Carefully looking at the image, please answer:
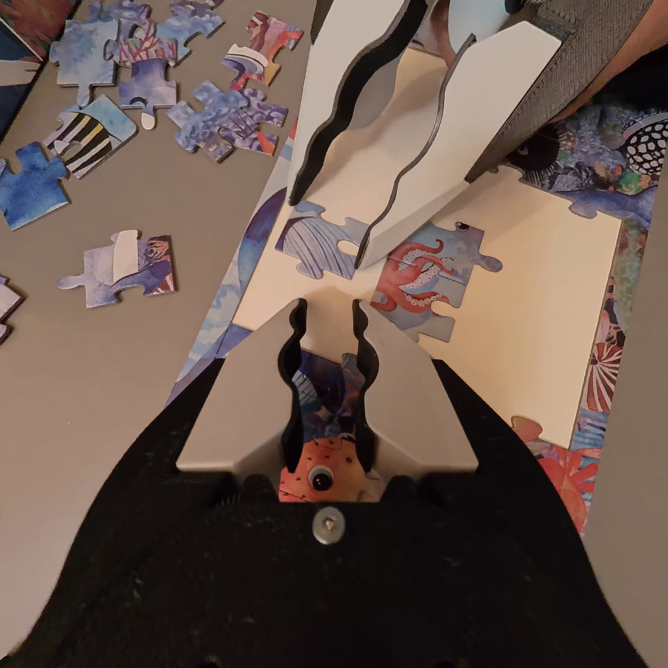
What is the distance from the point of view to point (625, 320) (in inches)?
6.12

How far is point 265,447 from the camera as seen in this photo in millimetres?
67

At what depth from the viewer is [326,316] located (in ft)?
0.505

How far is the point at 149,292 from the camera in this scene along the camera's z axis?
0.499 ft

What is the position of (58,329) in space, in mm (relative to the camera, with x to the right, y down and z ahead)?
(-148, -2, 150)

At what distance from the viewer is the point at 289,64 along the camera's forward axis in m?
0.179

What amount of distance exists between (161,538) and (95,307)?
149mm

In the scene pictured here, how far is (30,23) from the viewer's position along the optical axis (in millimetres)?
165

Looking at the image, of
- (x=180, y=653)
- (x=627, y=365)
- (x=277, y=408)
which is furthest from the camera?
(x=627, y=365)

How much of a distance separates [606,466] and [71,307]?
29.4 centimetres

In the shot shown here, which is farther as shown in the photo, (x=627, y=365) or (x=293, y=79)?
(x=293, y=79)

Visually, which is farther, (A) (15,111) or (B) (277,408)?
(A) (15,111)

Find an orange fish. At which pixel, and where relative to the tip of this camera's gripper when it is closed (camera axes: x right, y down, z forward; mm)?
(325, 466), offset (-4, 81, -11)

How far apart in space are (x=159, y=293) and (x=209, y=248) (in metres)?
0.037

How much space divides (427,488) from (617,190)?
218 mm

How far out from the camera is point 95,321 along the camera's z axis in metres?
0.151

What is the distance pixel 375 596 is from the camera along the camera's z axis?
0.138ft

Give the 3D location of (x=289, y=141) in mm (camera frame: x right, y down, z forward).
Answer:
(-27, -118, 171)
